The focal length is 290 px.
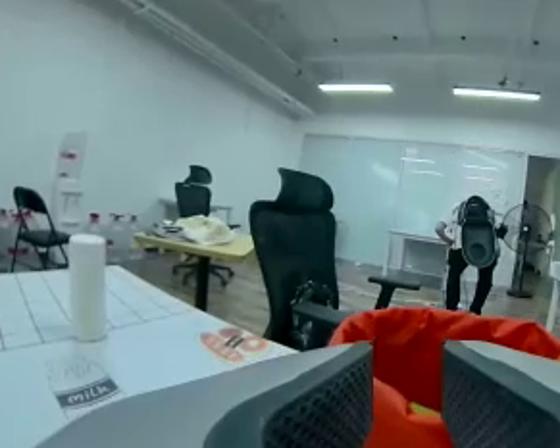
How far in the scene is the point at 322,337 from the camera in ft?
3.037

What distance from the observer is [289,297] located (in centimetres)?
111.5

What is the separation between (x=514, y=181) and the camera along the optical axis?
11.673ft

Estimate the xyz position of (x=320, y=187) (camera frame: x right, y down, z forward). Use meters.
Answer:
(0.177, -0.167, 1.335)

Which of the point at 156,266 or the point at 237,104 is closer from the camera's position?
the point at 156,266

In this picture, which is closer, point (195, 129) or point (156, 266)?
point (156, 266)

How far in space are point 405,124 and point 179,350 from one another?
5236 millimetres

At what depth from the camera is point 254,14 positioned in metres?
4.137

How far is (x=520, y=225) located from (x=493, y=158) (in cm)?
126.0

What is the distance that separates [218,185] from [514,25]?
496.1 cm

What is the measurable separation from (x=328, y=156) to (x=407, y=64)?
231.6 centimetres

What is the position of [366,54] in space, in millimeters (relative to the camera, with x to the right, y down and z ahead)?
(1224, -2789, 4190)

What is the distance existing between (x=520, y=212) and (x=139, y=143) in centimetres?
548.6

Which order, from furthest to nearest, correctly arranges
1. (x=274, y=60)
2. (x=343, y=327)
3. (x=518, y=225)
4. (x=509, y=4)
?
(x=274, y=60), (x=518, y=225), (x=509, y=4), (x=343, y=327)

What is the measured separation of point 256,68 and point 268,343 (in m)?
4.791

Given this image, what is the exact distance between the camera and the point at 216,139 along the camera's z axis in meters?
4.685

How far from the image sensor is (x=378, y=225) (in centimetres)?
493.5

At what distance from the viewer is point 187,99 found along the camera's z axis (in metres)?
4.165

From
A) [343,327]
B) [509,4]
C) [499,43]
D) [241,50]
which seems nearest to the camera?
[343,327]

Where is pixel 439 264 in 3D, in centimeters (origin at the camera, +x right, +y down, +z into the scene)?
(251.0, 71.2, 420.0)

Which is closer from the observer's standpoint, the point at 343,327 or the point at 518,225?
the point at 343,327

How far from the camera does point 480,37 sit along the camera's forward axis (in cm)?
297.7

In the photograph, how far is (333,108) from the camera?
5655 millimetres
